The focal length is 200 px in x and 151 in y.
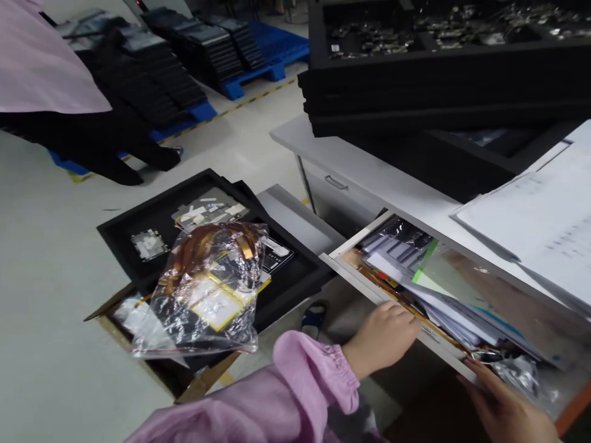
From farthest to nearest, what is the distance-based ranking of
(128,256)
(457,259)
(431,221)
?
(128,256) > (457,259) > (431,221)

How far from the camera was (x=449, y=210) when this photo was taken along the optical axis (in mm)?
314

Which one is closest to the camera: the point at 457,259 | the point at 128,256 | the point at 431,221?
the point at 431,221

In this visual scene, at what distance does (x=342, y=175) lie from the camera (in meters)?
0.396

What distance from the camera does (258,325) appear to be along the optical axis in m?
0.357

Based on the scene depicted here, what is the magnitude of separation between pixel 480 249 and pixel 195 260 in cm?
51.2

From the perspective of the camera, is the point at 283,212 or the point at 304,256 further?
the point at 283,212

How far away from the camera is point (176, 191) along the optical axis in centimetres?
50.8

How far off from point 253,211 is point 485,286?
0.499m

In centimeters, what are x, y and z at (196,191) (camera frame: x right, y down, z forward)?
(-23.4, -9.4, 50.4)

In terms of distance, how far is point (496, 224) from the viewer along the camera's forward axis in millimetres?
282

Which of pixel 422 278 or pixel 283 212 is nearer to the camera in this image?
pixel 422 278

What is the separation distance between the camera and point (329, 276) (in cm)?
37.8

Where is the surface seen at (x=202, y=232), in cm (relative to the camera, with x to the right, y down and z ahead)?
(-17.6, 2.7, 40.4)

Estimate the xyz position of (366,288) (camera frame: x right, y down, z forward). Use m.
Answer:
(0.135, 0.169, 0.357)

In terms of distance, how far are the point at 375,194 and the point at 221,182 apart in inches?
14.25

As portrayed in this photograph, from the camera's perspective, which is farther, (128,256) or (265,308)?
(128,256)

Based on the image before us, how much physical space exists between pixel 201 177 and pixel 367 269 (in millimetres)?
491

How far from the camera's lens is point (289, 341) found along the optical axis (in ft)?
0.958

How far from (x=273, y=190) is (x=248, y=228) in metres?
0.259

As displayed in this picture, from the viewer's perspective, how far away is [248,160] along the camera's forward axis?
1854mm

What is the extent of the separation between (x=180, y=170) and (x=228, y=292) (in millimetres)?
1574

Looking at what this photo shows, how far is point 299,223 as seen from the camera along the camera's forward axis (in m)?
0.529
